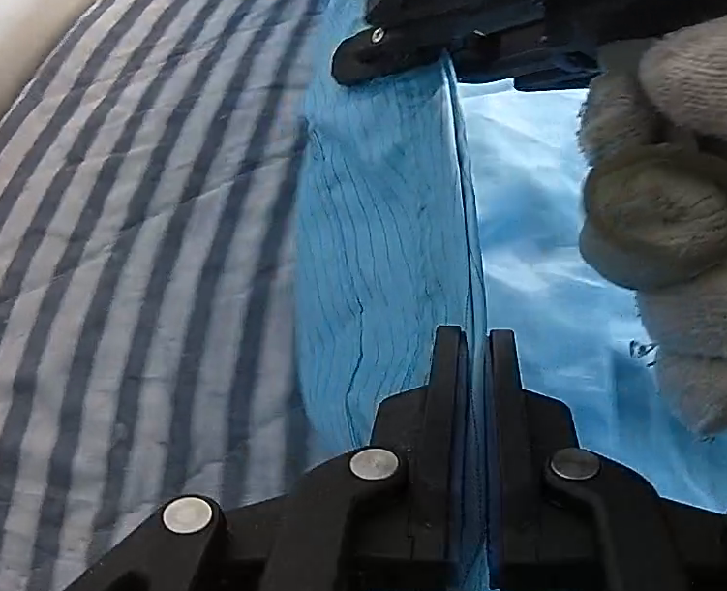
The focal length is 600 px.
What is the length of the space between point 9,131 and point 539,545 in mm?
308

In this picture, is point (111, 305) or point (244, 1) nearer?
point (111, 305)

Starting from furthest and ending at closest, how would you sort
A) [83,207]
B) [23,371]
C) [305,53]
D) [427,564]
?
1. [305,53]
2. [83,207]
3. [23,371]
4. [427,564]

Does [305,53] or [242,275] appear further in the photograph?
[305,53]

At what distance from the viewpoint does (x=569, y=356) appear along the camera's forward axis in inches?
8.88

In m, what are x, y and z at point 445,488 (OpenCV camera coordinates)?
(0.010, 0.027, 0.078)

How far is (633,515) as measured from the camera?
65 millimetres

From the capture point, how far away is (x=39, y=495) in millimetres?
185

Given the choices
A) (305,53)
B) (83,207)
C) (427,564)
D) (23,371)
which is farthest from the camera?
(305,53)

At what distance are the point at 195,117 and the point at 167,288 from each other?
10.4cm

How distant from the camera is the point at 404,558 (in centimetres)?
6.9

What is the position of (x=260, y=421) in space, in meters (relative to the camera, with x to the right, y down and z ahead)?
(-0.039, 0.047, 0.219)

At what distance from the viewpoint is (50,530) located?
0.590 feet

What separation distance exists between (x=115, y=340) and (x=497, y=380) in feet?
0.57

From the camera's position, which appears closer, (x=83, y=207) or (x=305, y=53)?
(x=83, y=207)

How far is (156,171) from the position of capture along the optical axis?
10.70 inches

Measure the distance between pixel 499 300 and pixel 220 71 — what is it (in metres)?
0.21

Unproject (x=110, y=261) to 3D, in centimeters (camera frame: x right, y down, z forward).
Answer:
(-10.9, -1.1, 24.1)

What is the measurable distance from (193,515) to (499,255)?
196 mm

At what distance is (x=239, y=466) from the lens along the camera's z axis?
0.21 meters

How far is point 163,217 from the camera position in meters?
0.26

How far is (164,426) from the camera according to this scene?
0.689ft
